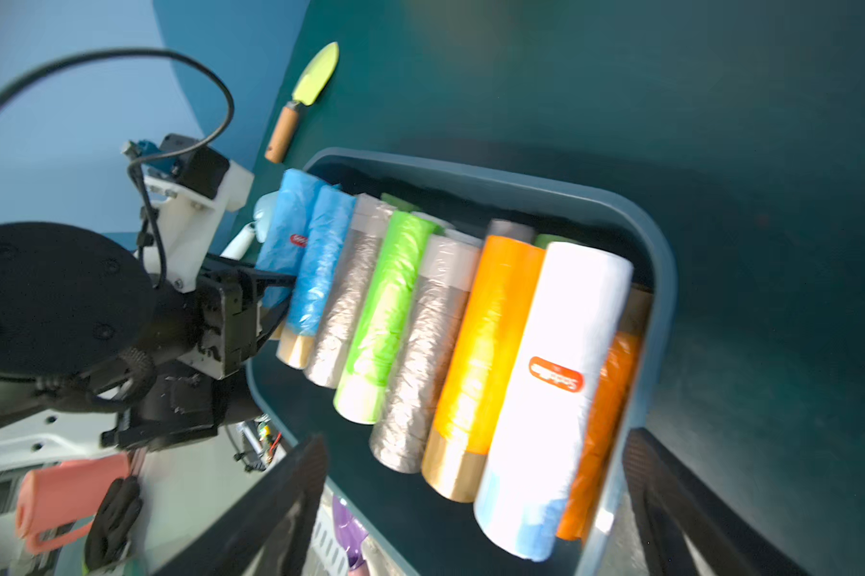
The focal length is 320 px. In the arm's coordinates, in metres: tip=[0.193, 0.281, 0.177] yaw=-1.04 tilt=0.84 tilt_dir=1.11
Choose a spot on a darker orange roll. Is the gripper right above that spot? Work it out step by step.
Darker orange roll: at (603, 425)
Going straight down, the gripper lands at: (552, 417)
Gap right in the image: about 0.018 m
Gap up in the image: about -0.007 m
Image right, in the arm's axes = (cos(yaw), sin(yaw)) = (cos(-1.04), sin(-1.04)) = (0.506, -0.862)
Image up, in the arm's axes = (-sin(yaw), cos(yaw)) = (0.862, 0.506)
Move = gap right * image right + gap up * image up = 0.018 * (0.506, -0.862) + (-0.007) * (0.862, 0.506) = (0.003, -0.019) m
Goal = tip + move = (0.193, 0.281) + (0.003, -0.019) = (0.196, 0.262) m
Length of the move = sqrt(0.003^2 + (-0.019)^2) = 0.019 m
Lined up (within 0.02 m)? 0.019 < 0.02, so yes
